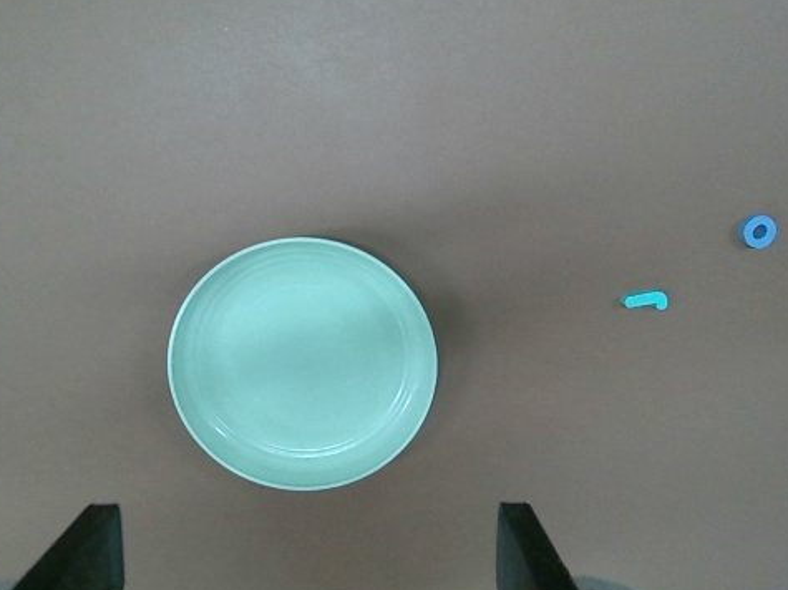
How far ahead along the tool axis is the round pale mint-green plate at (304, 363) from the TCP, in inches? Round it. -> The round pale mint-green plate at (304, 363): 13 inches.
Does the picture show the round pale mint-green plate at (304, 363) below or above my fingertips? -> The round pale mint-green plate at (304, 363) appears above the fingertips in the picture.
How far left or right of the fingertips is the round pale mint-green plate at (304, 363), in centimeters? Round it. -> Roughly 3 centimeters left for the round pale mint-green plate at (304, 363).
